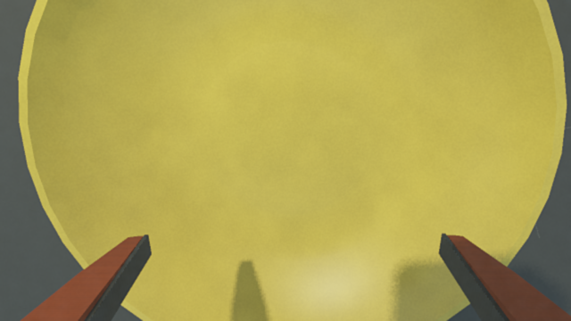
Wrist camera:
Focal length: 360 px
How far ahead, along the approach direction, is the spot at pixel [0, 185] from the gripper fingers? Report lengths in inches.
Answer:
Still 3 in.
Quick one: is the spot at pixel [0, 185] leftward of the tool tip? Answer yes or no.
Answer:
yes
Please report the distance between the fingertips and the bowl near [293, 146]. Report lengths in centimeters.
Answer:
Looks like 6 cm.
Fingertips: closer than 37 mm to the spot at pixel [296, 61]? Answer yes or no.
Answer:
no
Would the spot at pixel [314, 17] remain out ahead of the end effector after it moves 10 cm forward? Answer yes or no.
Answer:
no
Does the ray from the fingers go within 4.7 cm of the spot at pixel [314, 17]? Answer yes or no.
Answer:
no
